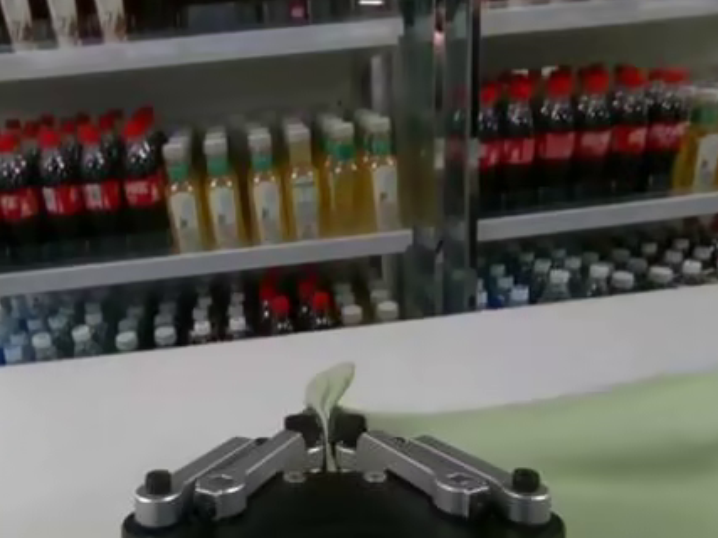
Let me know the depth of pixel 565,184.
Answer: 111 cm
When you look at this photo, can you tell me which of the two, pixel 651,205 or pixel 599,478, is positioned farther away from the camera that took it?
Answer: Pixel 651,205
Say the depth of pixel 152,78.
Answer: 118 cm
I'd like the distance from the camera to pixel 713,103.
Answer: 111 cm
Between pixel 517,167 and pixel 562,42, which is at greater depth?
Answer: Pixel 562,42
